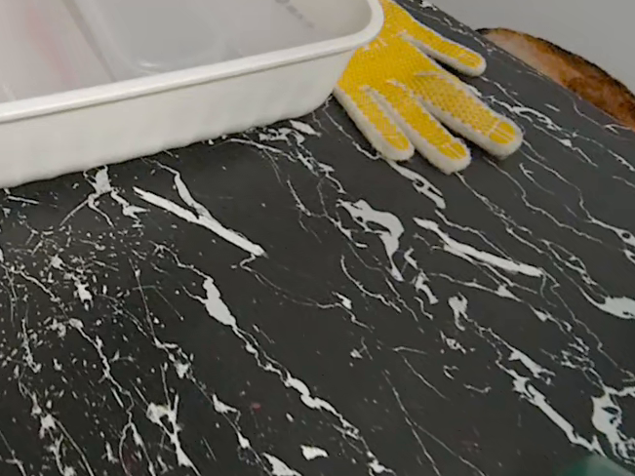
How far from the camera would you say the spot at pixel 444,174 is? The spot at pixel 444,174 sits about 481 millimeters away.
Tell me the distance from the camera to the spot at pixel 399,402. About 349 millimeters.
Check whether the distance from the camera to the spot at pixel 624,99 exceeds 1000 millimeters. (Y/N) N
What's the range from the camera to the spot at pixel 261,257? It's about 374 millimeters away.
Between the spot at pixel 279,354 and the spot at pixel 30,394, which is nearer the lens? The spot at pixel 30,394 is in front.
the depth at the spot at pixel 153,38? 381 millimeters.
